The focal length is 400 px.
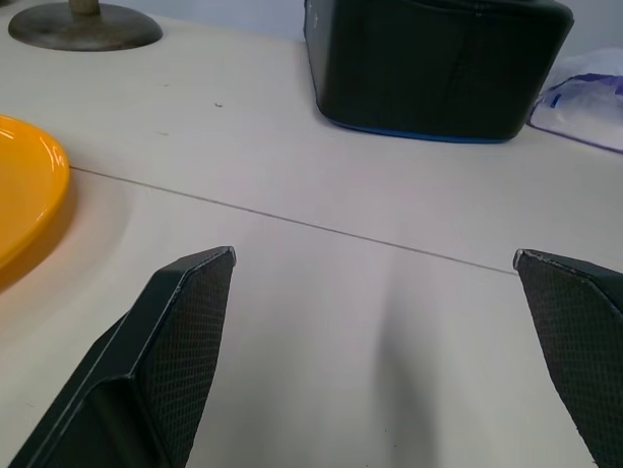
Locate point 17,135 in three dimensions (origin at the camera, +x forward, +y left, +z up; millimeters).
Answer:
(254, 189, 63)

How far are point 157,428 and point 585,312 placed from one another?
0.078 metres

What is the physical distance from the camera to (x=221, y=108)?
0.373 meters

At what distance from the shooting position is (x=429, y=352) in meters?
0.183

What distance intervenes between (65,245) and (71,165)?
0.085 metres

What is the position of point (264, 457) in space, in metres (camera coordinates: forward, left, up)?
(0.135, 0.016, -0.076)

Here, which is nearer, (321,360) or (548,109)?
(321,360)

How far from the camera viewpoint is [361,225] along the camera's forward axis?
0.847 ft

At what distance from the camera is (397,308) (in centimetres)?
20.3

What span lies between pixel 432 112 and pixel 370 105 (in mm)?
58

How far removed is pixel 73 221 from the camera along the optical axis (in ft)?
0.721

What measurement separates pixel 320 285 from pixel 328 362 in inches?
1.87

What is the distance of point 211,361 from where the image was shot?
0.272 feet

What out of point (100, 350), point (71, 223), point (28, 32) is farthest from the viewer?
point (28, 32)

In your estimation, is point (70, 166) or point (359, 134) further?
point (359, 134)

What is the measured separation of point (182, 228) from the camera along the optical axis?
0.754 ft

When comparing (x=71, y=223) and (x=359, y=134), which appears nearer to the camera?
(x=71, y=223)

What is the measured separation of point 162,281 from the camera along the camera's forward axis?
0.076m

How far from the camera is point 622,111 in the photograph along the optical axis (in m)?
0.418

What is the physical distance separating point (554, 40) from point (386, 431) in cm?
34.5

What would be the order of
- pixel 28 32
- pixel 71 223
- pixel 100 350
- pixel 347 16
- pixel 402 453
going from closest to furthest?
pixel 100 350
pixel 402 453
pixel 71 223
pixel 347 16
pixel 28 32

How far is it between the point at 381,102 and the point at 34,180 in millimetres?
264

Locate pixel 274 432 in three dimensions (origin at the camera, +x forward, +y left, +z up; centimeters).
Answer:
(14.3, 1.3, -7.1)
